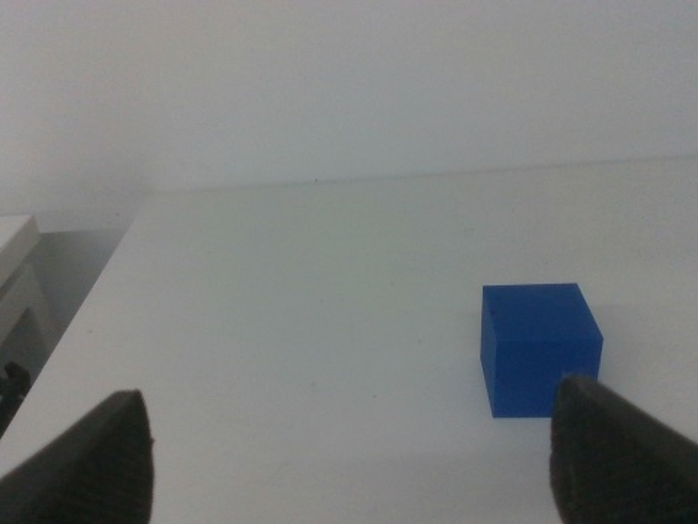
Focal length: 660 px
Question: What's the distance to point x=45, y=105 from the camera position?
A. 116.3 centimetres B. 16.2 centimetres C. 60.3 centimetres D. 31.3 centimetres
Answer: C.

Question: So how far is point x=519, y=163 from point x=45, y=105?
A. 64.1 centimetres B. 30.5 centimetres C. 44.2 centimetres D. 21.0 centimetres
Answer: C.

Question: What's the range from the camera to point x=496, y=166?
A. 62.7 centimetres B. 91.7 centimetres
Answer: A.

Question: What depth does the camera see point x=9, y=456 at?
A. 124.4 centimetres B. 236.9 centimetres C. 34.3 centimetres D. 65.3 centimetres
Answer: C.

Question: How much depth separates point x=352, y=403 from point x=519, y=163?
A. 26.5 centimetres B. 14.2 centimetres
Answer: A.

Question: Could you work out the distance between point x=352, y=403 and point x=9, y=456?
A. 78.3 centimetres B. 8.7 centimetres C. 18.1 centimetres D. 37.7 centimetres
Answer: C.

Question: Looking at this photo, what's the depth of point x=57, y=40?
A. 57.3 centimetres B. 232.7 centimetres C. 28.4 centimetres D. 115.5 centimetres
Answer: A.

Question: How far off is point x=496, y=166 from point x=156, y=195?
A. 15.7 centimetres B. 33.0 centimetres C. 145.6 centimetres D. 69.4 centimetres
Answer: B.

